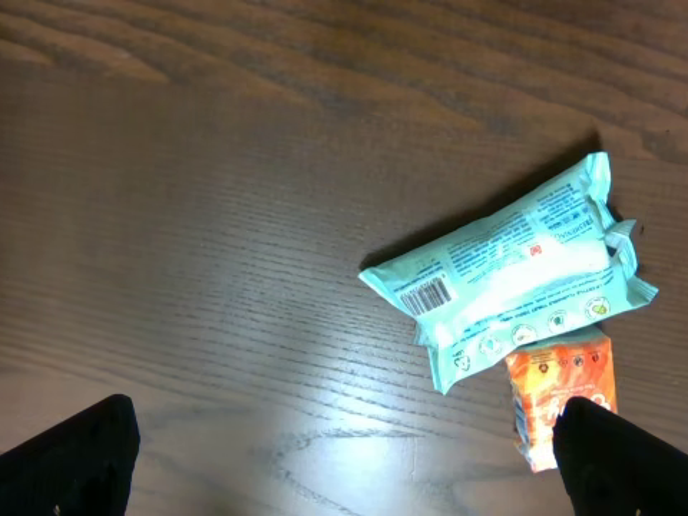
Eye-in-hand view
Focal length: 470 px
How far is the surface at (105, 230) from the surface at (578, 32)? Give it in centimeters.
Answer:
26.4
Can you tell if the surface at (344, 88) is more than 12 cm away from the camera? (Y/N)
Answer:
Y
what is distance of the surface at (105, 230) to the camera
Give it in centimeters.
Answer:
25.8
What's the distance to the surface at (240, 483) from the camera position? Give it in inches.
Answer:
11.9
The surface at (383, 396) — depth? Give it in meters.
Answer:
0.279
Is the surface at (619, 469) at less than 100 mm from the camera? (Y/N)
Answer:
Y
